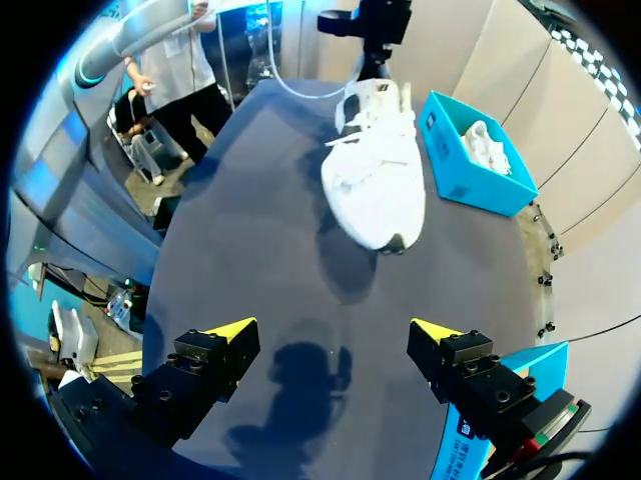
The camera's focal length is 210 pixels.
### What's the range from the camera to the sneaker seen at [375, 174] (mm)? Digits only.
182

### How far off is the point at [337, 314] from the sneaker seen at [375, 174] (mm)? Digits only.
252

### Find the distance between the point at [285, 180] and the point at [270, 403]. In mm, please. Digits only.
455

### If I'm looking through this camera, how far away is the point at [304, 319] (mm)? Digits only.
342

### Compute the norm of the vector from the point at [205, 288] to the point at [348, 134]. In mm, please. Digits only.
355

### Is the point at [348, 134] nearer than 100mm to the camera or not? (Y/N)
N

